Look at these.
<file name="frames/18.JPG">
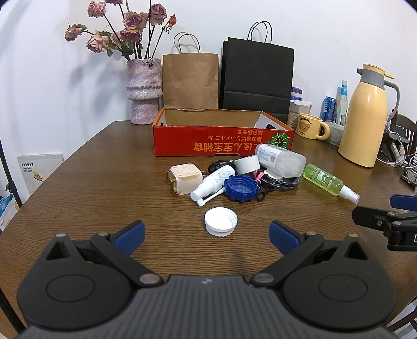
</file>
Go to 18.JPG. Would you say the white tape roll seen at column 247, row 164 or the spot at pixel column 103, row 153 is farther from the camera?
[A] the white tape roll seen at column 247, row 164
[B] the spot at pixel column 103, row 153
[B]
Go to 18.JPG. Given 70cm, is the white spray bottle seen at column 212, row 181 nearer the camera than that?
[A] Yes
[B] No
[A]
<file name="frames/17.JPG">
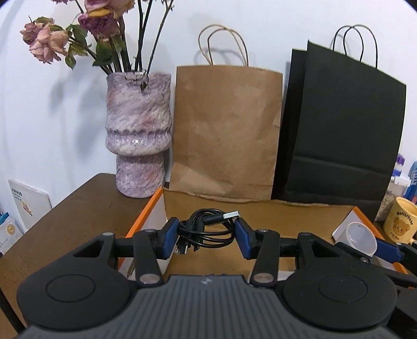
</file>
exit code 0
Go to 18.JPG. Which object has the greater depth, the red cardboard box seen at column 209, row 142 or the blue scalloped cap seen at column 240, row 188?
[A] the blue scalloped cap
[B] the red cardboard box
[B]
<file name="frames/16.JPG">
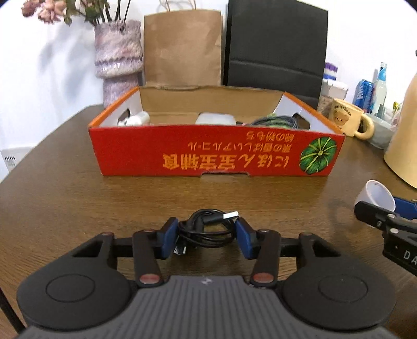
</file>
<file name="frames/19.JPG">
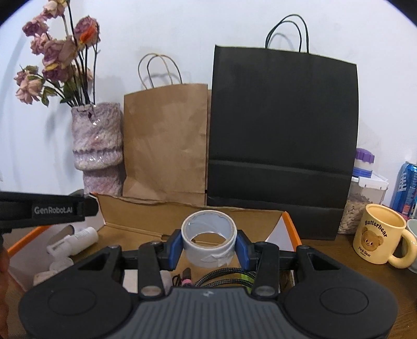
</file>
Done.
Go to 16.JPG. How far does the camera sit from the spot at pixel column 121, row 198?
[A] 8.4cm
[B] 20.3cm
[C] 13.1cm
[B]
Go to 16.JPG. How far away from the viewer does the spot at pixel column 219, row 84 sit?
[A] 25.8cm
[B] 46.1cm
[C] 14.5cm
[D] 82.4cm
[B]
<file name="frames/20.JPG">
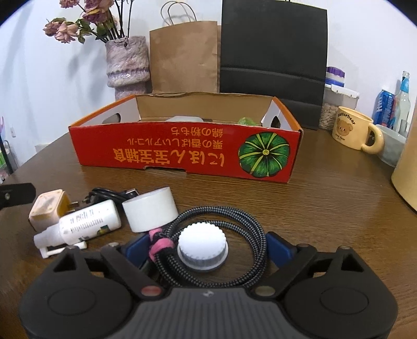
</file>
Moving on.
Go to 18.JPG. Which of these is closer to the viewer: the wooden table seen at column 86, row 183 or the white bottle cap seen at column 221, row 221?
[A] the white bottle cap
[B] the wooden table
[A]
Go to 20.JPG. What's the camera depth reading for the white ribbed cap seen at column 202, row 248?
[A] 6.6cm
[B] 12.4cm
[B]
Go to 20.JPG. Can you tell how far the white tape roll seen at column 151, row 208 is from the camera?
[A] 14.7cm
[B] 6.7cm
[A]
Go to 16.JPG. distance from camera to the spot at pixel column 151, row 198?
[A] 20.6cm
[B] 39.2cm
[A]
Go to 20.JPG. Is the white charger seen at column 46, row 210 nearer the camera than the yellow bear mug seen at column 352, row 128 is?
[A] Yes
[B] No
[A]
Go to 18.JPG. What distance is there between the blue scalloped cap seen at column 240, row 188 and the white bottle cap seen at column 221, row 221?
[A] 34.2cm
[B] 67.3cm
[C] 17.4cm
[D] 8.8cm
[D]
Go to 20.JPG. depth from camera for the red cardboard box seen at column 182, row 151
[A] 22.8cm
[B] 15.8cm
[A]
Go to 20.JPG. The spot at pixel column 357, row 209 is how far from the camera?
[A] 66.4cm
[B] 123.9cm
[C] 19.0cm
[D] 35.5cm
[C]
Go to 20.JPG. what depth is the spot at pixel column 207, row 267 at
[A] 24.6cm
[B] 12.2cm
[B]
